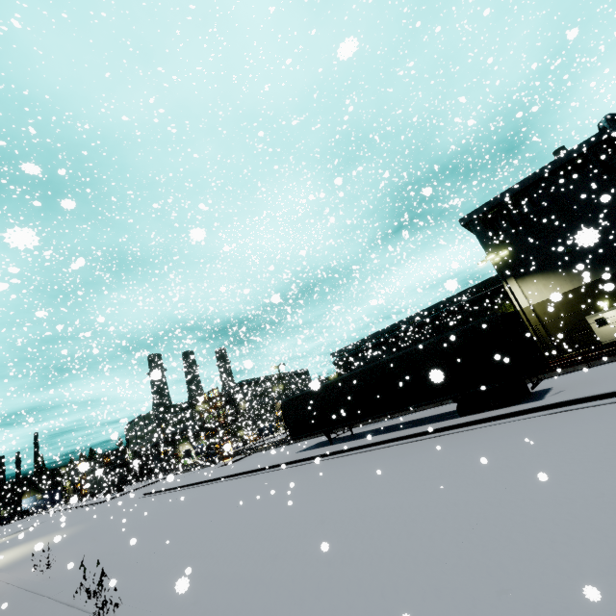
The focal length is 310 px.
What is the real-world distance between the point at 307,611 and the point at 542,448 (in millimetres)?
6714

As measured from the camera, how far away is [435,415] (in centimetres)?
1708

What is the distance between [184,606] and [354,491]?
5.13m

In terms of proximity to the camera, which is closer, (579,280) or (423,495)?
(423,495)

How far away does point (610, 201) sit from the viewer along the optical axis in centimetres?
2520

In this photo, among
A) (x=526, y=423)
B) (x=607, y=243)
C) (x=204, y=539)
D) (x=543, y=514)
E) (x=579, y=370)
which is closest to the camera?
(x=543, y=514)

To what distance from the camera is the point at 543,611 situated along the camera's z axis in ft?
10.3

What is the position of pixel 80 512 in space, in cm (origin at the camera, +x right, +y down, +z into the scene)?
(-2815, 2530, 3809)

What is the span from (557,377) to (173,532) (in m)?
20.0

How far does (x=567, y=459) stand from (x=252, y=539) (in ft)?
25.2

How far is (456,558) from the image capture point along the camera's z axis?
14.6 ft

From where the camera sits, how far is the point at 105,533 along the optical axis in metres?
16.7

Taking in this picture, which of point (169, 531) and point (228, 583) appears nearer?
point (228, 583)

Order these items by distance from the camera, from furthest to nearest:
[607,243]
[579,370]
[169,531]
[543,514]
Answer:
[607,243] > [579,370] > [169,531] > [543,514]

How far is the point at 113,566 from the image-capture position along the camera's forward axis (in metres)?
10.0

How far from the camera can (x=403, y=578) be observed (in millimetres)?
4414

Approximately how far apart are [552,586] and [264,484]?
14106 millimetres

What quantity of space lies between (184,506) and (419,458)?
13494 mm

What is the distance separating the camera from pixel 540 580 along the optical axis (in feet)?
11.6

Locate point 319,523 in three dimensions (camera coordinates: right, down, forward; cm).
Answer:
(28, 537, 769)

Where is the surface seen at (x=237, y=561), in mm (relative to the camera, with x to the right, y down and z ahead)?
(-1615, 5790, 7031)

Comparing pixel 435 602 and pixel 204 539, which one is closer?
pixel 435 602

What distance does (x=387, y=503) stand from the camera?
24.3 feet
